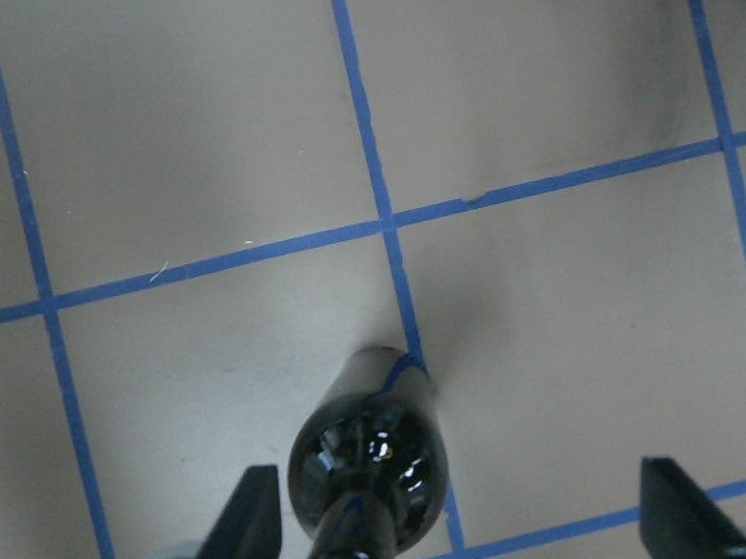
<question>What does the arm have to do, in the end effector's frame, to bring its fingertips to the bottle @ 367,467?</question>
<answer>Left 0.030 metres; down 0.034 metres; forward 0.077 metres</answer>
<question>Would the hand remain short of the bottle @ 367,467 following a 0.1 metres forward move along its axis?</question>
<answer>No</answer>
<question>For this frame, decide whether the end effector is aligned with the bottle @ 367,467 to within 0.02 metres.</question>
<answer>No</answer>
